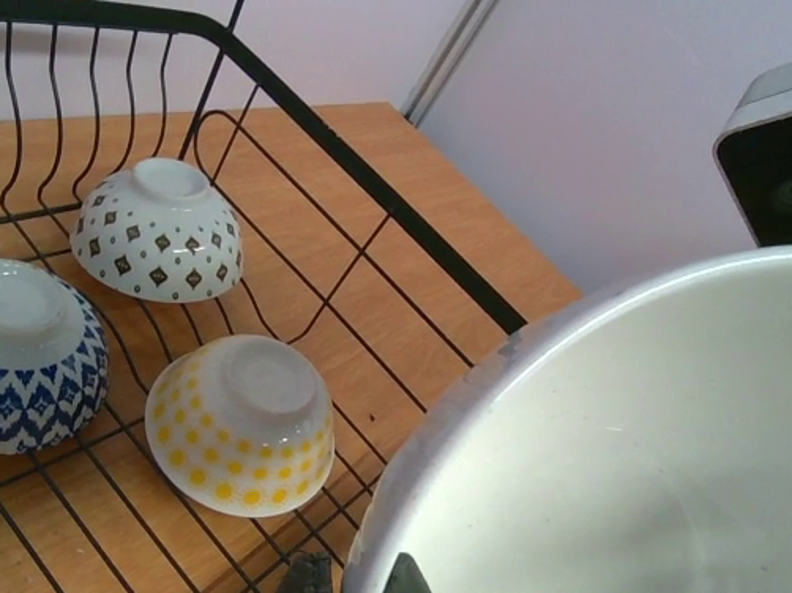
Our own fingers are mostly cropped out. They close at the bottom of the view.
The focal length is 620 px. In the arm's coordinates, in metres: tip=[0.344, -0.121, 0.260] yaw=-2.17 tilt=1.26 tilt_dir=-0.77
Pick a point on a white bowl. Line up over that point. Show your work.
White bowl: at (625, 508)
Where the gripper would land: (352, 589)
Gap right in the picture: about 0.067 m
Gap up in the picture: about 0.031 m
Picture right, in the arm's axes = (cos(yaw), sin(yaw)) = (cos(-2.17), sin(-2.17)) = (-0.564, -0.826)
Picture up, in the arm's axes = (-sin(yaw), cos(yaw)) = (0.826, -0.564)
Move = gap right * picture right + gap up * picture up = 0.067 * (-0.564, -0.826) + 0.031 * (0.826, -0.564) = (-0.012, -0.073) m
New position = tip + move = (0.344, -0.121) + (-0.012, -0.073) = (0.332, -0.194) m
Length of the move = sqrt((-0.012)^2 + (-0.073)^2) = 0.074 m
Lined up before the move (within 0.02 m)? 0.074 >= 0.02, so no
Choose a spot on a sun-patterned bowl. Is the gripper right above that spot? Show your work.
Sun-patterned bowl: at (239, 410)
Where the gripper would land: (352, 589)
Gap right in the picture: about 0.016 m (measured in the arm's xy plane; from this camera angle, the point appears left of the landing spot)
Gap up in the picture: about 0.171 m
Picture right, in the arm's axes = (cos(yaw), sin(yaw)) = (cos(-2.17), sin(-2.17)) = (-0.564, -0.826)
Picture up, in the arm's axes = (-sin(yaw), cos(yaw)) = (0.826, -0.564)
Move = gap right * picture right + gap up * picture up = 0.016 * (-0.564, -0.826) + 0.171 * (0.826, -0.564) = (0.132, -0.110) m
New position = tip + move = (0.344, -0.121) + (0.132, -0.110) = (0.476, -0.231) m
Length of the move = sqrt(0.132^2 + (-0.110)^2) = 0.172 m
Lined up (within 0.02 m)? 0.172 >= 0.02, so no
